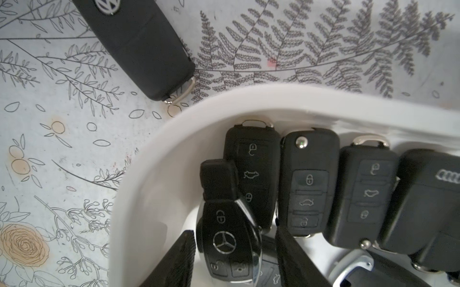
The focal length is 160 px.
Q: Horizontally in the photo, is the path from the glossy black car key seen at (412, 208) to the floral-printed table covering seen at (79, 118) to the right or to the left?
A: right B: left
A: B
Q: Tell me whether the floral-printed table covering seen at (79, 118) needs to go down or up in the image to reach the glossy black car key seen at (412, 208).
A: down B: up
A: A
